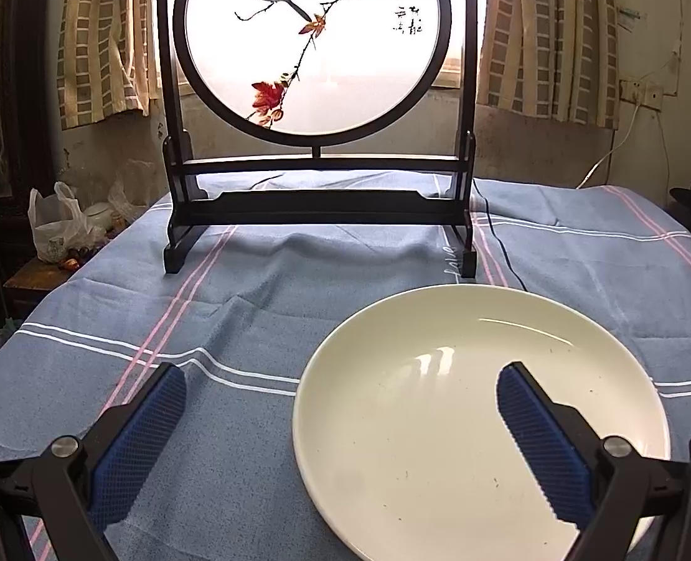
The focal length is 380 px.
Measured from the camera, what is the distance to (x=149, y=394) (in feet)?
0.296

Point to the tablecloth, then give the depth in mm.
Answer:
[253,300], 354 mm

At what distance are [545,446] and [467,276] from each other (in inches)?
13.52

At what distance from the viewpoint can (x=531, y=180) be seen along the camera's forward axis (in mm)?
1059

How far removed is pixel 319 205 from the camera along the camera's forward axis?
44.5 cm

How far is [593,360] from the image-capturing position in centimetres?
26.0

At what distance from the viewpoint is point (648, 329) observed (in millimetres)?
307

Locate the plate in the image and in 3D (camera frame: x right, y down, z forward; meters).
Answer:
[409, 449], at (0.040, 0.107, 0.223)

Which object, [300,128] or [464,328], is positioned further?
[300,128]

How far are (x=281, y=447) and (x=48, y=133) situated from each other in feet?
4.965

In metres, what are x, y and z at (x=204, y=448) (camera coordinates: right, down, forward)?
(-0.092, 0.112, 0.224)

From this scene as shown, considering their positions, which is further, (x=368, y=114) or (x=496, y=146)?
(x=496, y=146)

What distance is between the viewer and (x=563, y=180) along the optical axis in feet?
3.406

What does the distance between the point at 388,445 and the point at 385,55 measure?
1.211ft

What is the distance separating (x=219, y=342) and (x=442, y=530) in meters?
0.219

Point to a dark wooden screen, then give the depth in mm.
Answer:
(315, 101), 382 mm

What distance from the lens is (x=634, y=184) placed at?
0.977 m

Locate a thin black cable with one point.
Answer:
(504, 252)

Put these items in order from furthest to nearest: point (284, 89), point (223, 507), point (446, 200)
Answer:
1. point (446, 200)
2. point (284, 89)
3. point (223, 507)

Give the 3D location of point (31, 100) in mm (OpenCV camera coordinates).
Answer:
(-1133, -629, 910)

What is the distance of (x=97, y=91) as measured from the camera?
2.705 ft
